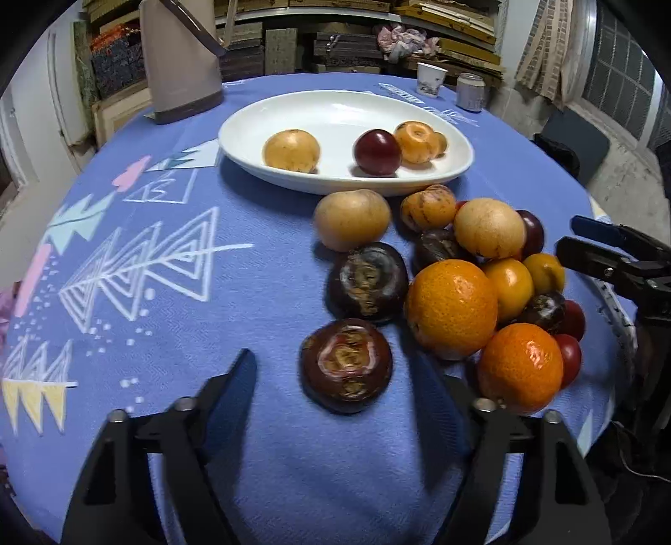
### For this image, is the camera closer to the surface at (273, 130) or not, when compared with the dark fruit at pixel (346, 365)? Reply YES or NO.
NO.

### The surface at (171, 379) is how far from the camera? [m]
About 0.108 meters.

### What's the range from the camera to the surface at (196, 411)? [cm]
About 6.7 centimeters.

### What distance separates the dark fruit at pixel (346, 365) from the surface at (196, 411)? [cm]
About 6.1 centimeters.

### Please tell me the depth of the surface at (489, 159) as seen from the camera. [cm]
About 27.8 centimeters.

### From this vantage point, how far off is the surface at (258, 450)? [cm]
About 9.4 centimeters.

